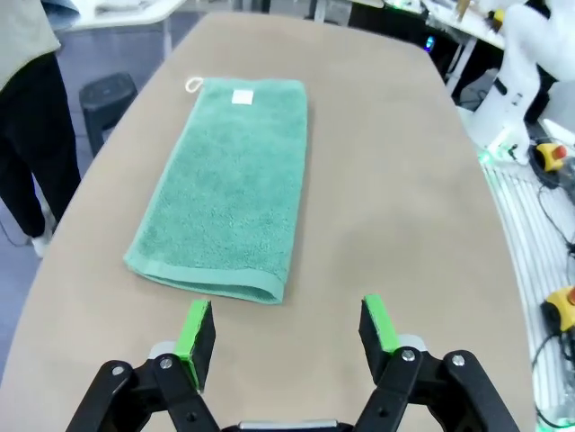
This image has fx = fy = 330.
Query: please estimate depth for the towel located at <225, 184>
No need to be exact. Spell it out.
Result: Three hundred ninety-one millimetres.
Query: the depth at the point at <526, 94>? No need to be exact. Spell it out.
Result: Five hundred eighty-five millimetres.
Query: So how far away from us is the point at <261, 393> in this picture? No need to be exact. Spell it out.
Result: Two hundred sixty-four millimetres.
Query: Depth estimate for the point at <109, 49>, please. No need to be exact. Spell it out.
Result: Two thousand two hundred fifty-two millimetres.
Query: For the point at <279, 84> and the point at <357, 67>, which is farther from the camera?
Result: The point at <357, 67>.
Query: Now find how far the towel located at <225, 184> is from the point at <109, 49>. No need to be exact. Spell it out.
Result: Two thousand seven hundred seventy millimetres.
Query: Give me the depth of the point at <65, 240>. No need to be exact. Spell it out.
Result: Three hundred twenty-two millimetres.
